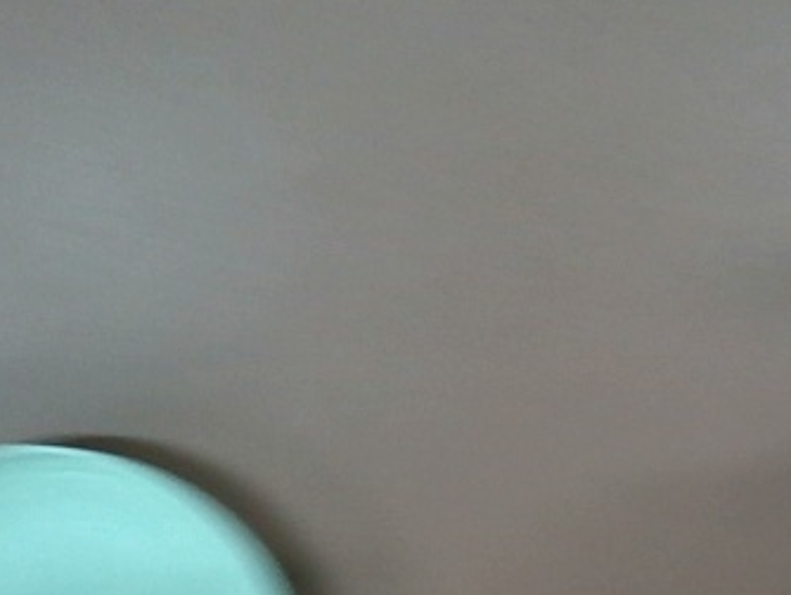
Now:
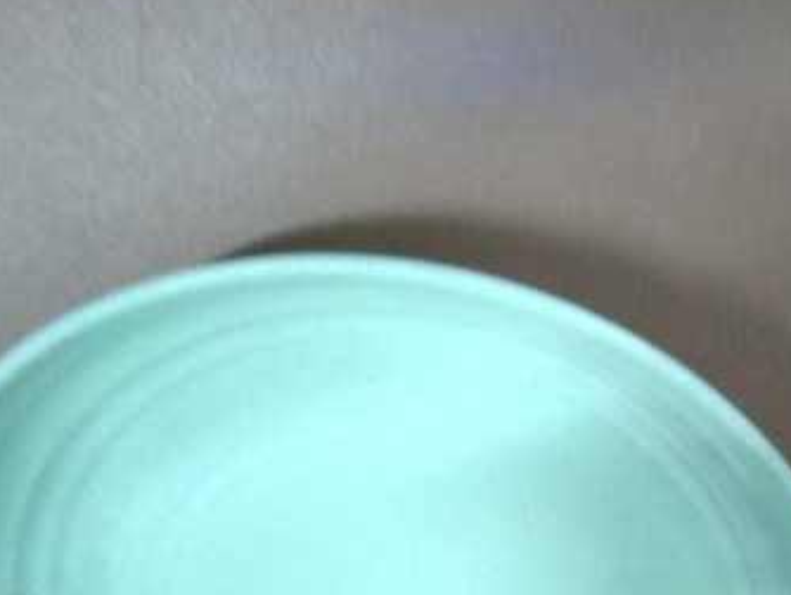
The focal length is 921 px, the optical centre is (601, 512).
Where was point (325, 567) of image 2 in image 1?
[51, 580]
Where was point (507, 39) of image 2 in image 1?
[185, 382]
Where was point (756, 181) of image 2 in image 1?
[278, 458]
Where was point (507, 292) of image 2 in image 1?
[149, 478]
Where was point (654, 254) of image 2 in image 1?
[232, 476]
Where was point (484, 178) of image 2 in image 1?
[165, 430]
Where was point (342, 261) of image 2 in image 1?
[85, 452]
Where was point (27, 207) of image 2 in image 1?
out of view
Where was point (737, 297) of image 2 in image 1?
[266, 502]
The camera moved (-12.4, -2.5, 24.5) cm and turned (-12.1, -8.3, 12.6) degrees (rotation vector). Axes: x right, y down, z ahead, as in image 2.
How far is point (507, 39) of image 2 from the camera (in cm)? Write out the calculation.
Same point in image 1: (185, 382)
Lens distortion: small
With the camera's turn undone = (185, 382) rotated by (12.1, 8.3, -12.6) degrees = (284, 270)
Shift in y = 270 - 39 = 231 px
Pixels from centre = 270 - 512 = -242 px
Depth = (focal length * move down - pixels from centre * move ahead) / shift = (921 * (-2.5) - (-242) * 24.5) / 231 = (-2302.5 - (-5929)) / 231 = 3626.5 / 231 = 15.7 cm
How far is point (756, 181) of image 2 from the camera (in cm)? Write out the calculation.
Same point in image 1: (278, 458)
Lens distortion: small
With the camera's turn undone = (278, 458) rotated by (12.1, 8.3, -12.6) degrees = (389, 323)
Shift in x = 389 - 756 = -367 px
Pixels from centre = 389 - 601 = -212 px
Depth = (focal length * move right - pixels from centre * move ahead) / shift = (921 * (-12.4) - (-212) * 24.5) / (-367) = (-11420.4 - (-5194)) / (-367) = -6226.4 / (-367) = 17.0 cm
